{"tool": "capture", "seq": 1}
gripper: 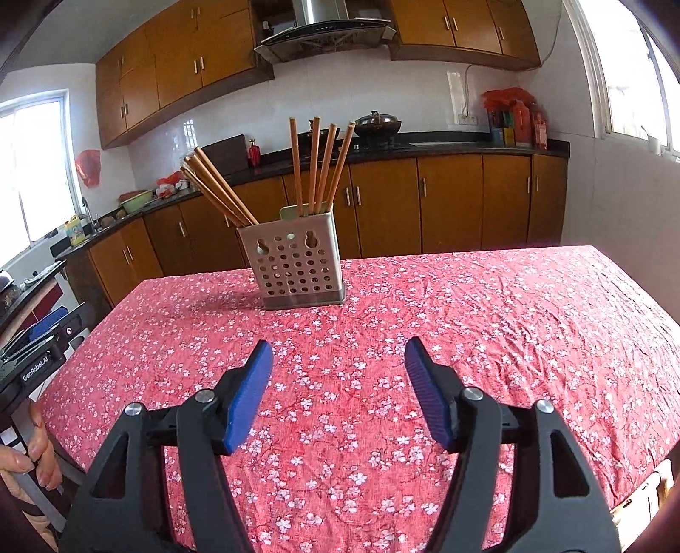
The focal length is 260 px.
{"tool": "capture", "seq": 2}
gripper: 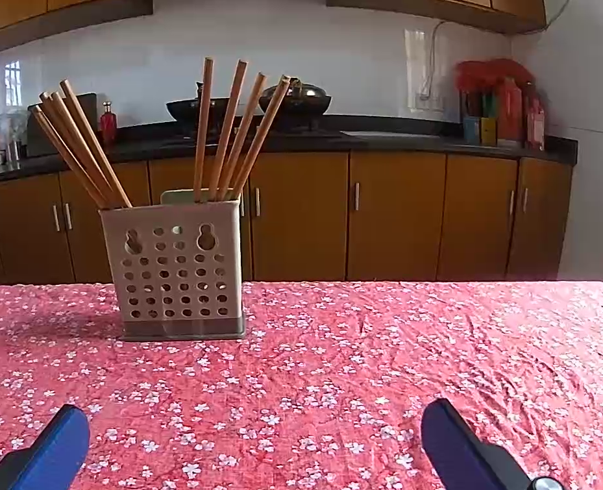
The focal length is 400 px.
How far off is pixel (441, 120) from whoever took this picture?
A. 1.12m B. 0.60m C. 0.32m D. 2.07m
D
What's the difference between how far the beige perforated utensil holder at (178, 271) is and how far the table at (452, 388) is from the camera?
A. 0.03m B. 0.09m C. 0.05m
C
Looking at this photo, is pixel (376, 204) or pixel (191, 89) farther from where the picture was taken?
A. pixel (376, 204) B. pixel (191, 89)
B
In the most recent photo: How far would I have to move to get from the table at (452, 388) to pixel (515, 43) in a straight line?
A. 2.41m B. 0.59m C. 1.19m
A
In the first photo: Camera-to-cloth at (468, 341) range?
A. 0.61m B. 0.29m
B
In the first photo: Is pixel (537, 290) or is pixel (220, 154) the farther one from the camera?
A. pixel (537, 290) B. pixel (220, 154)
B
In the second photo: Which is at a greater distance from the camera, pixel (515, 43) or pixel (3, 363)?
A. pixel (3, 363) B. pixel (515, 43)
B
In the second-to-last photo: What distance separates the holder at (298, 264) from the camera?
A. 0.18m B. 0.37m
B
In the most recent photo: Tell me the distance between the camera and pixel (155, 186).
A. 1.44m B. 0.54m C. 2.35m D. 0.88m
A
